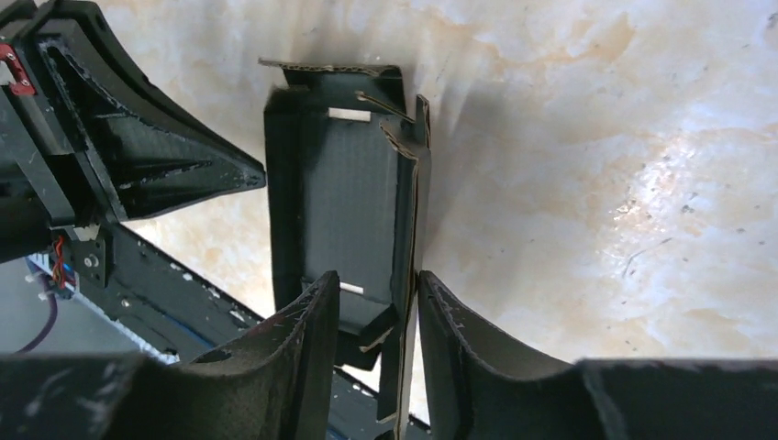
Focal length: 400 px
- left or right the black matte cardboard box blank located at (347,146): left
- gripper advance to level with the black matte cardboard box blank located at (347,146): 11.7 centimeters
